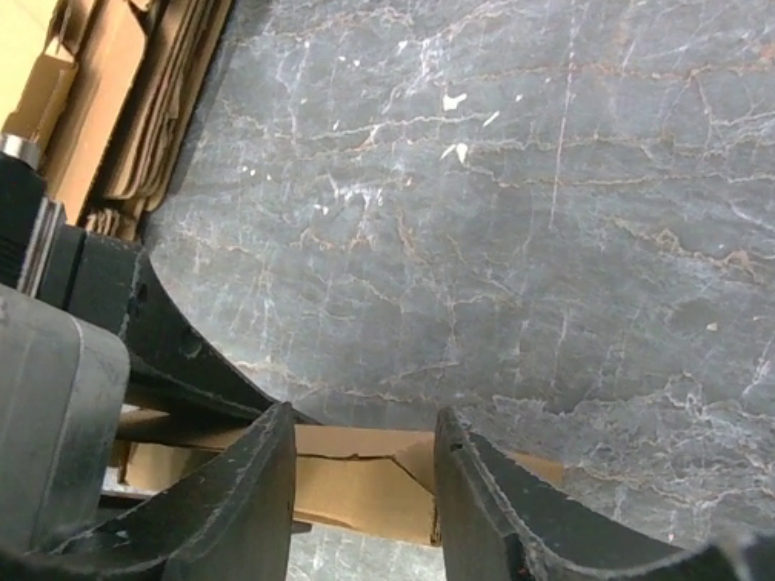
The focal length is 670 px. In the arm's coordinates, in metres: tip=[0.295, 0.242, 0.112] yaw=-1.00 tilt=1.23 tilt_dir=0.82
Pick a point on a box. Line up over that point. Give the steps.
Box: pixel (366, 483)
Spot straight below the gripper: (363, 418)
Error right in the picture: about -0.017 m
Error up in the picture: about -0.013 m
Picture right, in the arm's axes = (cos(yaw), sin(yaw)) = (cos(-1.00), sin(-1.00)) = (0.540, -0.841)
Picture up, in the arm's axes = (-sin(yaw), cos(yaw)) = (0.841, 0.540)
Move = error right * picture right + error up * picture up = -0.017 * (0.540, -0.841) + (-0.013) * (0.841, 0.540) = (-0.020, 0.007) m
Goal = tip + move = (0.295, 0.242) + (-0.020, 0.007) = (0.275, 0.249) m
Length of the move = sqrt((-0.020)^2 + 0.007^2) = 0.021 m
Lined up already (within 0.02 m)? 0.021 >= 0.02, so no
